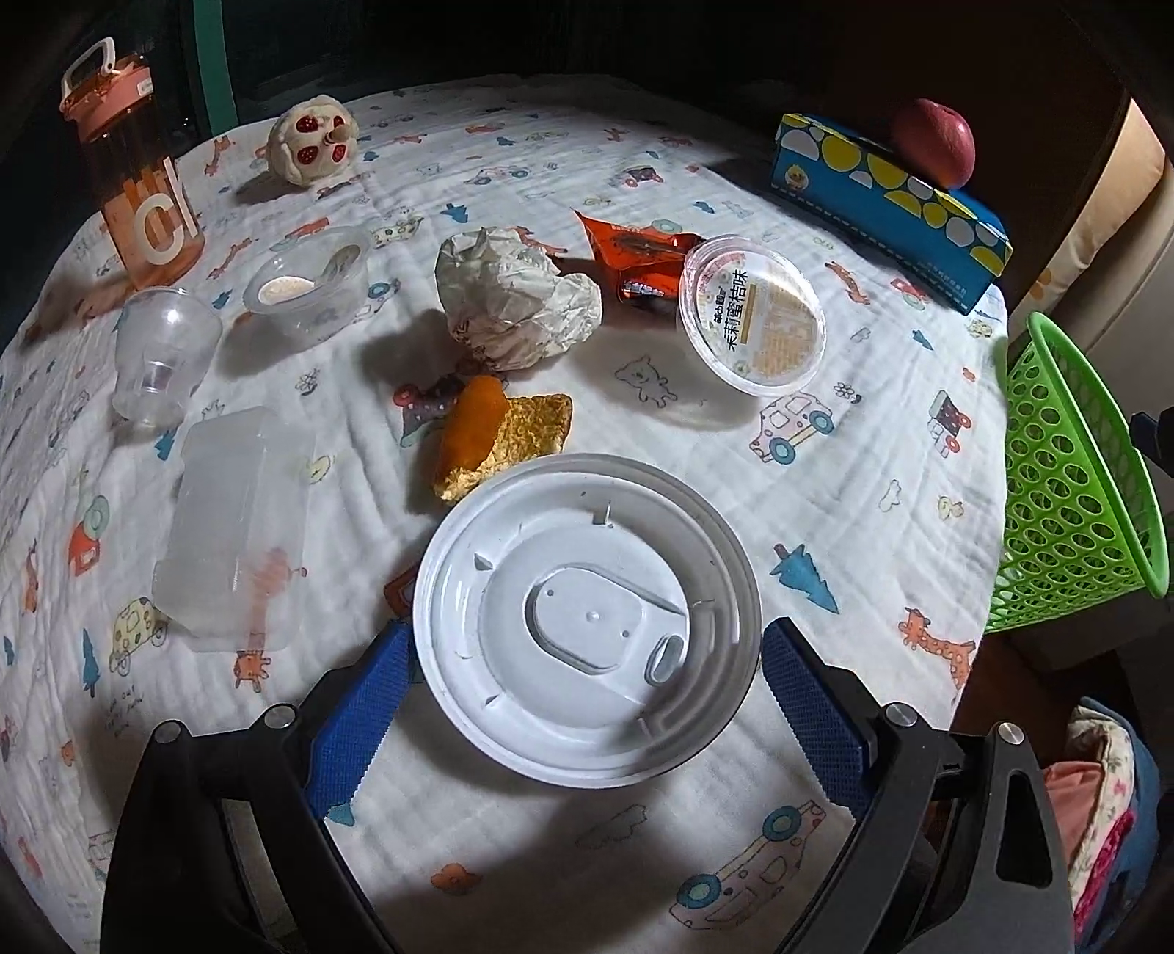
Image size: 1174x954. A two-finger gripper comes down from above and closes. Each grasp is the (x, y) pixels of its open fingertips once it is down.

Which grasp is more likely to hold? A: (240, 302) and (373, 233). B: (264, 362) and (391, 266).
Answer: B

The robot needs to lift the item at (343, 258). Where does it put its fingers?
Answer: [[244, 345], [399, 266]]

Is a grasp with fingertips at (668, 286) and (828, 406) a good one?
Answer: No

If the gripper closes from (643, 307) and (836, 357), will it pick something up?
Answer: Yes

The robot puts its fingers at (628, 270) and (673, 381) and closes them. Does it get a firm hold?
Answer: No

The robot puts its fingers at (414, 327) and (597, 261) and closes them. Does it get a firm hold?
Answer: Yes

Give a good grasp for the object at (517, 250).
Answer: [[426, 331], [616, 289]]

